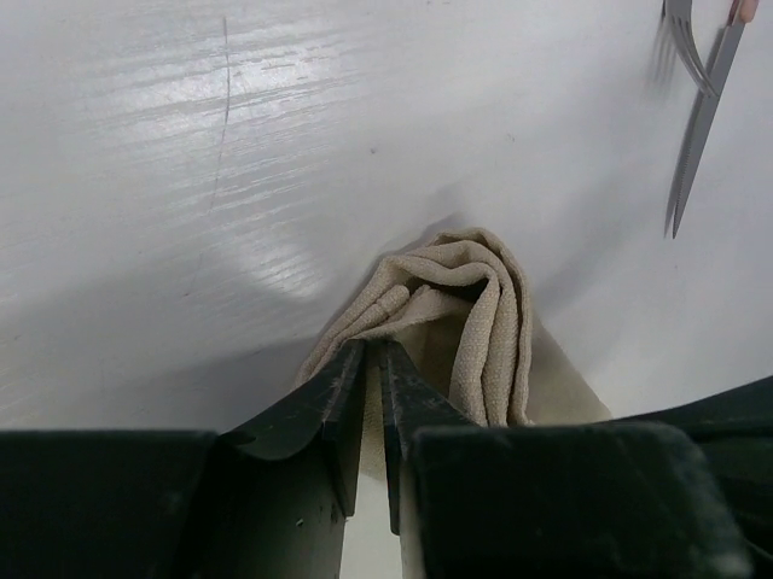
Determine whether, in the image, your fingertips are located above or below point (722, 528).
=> The fingertips appear above point (722, 528) in the image.
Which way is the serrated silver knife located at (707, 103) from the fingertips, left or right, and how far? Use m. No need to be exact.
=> To line the gripper up with the serrated silver knife located at (707, 103), it needs to move 0.18 m right.
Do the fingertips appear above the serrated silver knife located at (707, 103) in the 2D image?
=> No.
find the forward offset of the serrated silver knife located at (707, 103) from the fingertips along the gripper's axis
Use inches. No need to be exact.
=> Along the tool axis, the serrated silver knife located at (707, 103) sits beyond the tool tip by 6 in.
